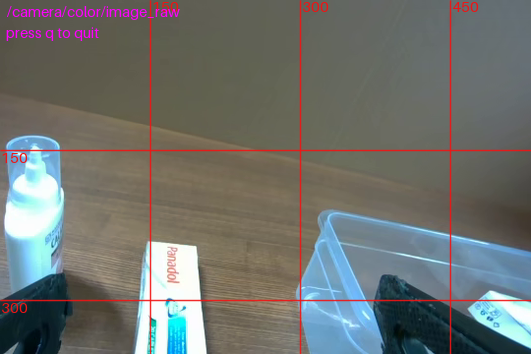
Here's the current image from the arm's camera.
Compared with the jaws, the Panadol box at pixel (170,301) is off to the left.
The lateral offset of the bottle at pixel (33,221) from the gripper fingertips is 0.118 meters left.
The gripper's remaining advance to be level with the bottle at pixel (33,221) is 0.095 meters.
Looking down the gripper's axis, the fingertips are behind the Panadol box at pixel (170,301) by 0.116 meters.
